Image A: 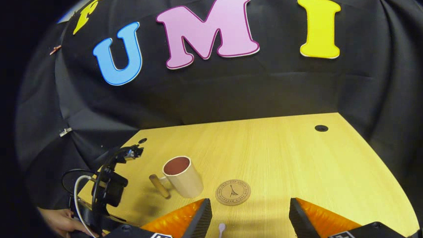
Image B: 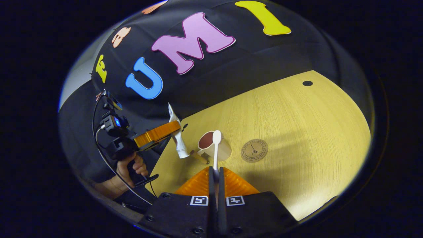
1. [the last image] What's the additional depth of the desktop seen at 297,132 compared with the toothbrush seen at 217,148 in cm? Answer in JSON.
{"result_cm": 7.9}
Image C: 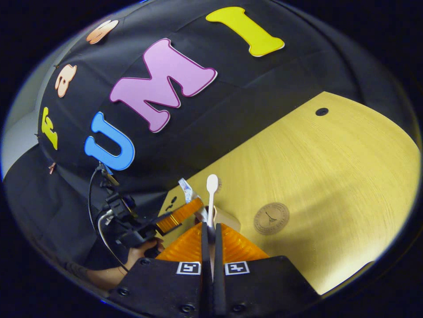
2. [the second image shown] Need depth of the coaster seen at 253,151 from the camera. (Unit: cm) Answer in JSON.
{"result_cm": 29.8}
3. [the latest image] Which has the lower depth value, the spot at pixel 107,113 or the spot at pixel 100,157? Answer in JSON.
{"result": "spot at pixel 107,113"}
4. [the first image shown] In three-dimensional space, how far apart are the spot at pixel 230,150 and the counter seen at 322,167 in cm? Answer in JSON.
{"result_cm": 29.4}
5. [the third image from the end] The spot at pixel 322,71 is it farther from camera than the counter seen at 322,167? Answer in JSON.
{"result": true}
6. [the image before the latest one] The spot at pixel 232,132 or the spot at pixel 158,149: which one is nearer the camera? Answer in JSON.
{"result": "spot at pixel 232,132"}
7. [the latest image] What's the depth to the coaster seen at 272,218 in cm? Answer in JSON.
{"result_cm": 27.4}
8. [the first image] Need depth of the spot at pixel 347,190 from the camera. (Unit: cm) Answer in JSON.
{"result_cm": 22.0}
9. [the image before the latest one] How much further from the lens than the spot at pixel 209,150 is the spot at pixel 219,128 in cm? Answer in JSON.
{"result_cm": 20.1}
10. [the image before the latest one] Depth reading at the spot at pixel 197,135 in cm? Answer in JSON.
{"result_cm": 58.9}
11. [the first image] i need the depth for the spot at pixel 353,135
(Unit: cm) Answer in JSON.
{"result_cm": 38.8}
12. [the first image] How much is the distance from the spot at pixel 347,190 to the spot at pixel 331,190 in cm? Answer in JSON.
{"result_cm": 4.3}
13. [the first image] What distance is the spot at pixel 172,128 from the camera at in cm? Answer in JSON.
{"result_cm": 81.5}
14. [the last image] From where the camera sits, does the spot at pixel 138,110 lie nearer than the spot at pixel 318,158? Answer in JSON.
{"result": false}
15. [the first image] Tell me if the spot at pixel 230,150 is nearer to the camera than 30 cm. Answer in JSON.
{"result": false}
